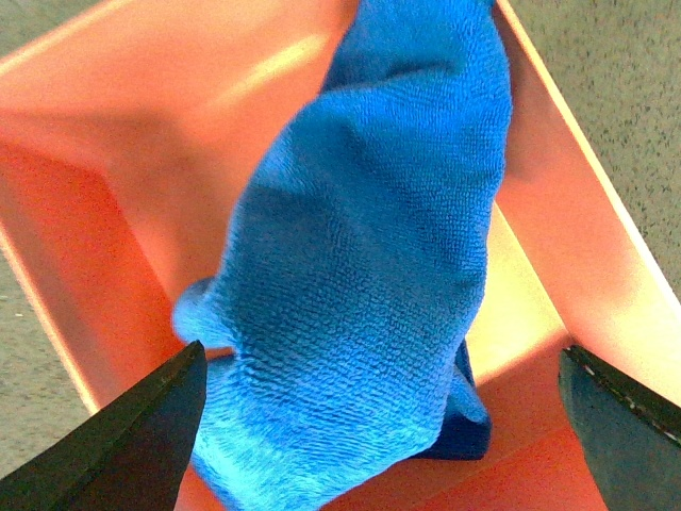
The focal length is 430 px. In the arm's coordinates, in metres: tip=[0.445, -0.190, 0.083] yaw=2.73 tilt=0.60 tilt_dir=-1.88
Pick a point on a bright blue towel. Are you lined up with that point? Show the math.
Bright blue towel: at (362, 277)
Spot straight below the gripper: (371, 334)
Offset right in the image ≈ -0.003 m
Offset up in the image ≈ 0.020 m
Image right, in the arm's axes = (cos(yaw), sin(yaw)) = (cos(2.73), sin(2.73)) = (-0.916, 0.400)
Image up, in the arm's axes = (-sin(yaw), cos(yaw)) = (-0.400, -0.916)
Move = offset right × image right + offset up × image up = -0.003 × (-0.916, 0.400) + 0.020 × (-0.400, -0.916) = (-0.005, -0.020) m
Target = tip + move = (0.445, -0.190) + (-0.005, -0.020) = (0.440, -0.210) m
Length of the move = √((-0.005)² + (-0.020)²) = 0.021 m
Lined up (within 0.02 m)? 0.021 ≥ 0.02, so no
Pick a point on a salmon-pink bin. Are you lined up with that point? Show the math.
Salmon-pink bin: at (129, 160)
Spot straight below the gripper: (371, 334)
Offset right in the image ≈ -0.172 m
Offset up in the image ≈ 0.104 m
Image right, in the arm's axes = (cos(yaw), sin(yaw)) = (cos(2.73), sin(2.73)) = (-0.916, 0.400)
Image up, in the arm's axes = (-sin(yaw), cos(yaw)) = (-0.400, -0.916)
Move = offset right × image right + offset up × image up = -0.172 × (-0.916, 0.400) + 0.104 × (-0.400, -0.916) = (0.116, -0.164) m
Target = tip + move = (0.445, -0.190) + (0.116, -0.164) = (0.561, -0.354) m
Length of the move = √(0.116² + (-0.164)²) = 0.201 m
Lined up (within 0.02 m)? 0.201 ≥ 0.02, so no
